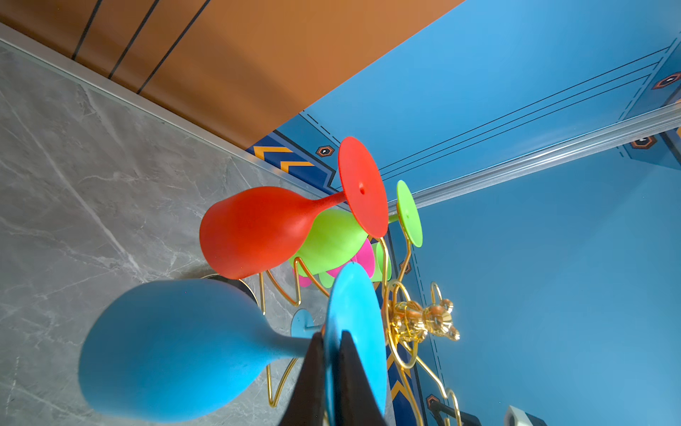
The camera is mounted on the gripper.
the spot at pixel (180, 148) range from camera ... 0.394 meters.
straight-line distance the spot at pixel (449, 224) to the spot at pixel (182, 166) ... 0.798 meters.
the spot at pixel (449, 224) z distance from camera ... 0.834 meters.
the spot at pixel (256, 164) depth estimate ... 0.535 meters.
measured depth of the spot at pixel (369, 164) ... 0.203 meters.
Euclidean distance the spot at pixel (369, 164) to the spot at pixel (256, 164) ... 0.393 meters.
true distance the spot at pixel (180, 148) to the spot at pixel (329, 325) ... 0.418 meters.
